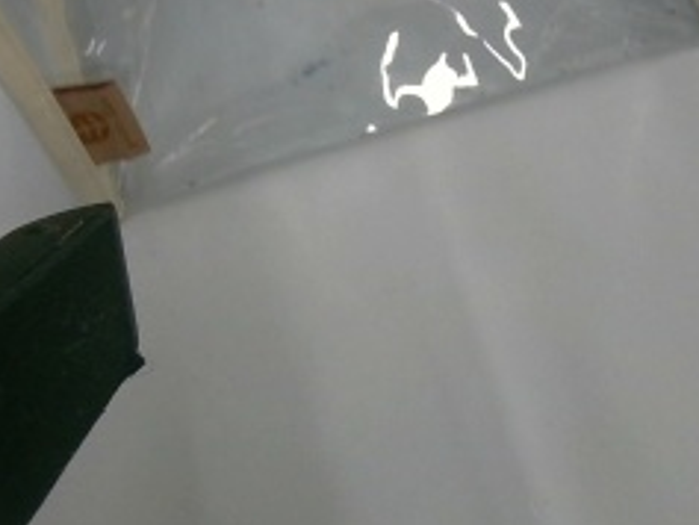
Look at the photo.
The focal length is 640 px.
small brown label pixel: (98, 122)
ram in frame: No
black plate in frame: No
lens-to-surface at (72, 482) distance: 21.5 cm
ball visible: No
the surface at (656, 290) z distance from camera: 21.3 cm
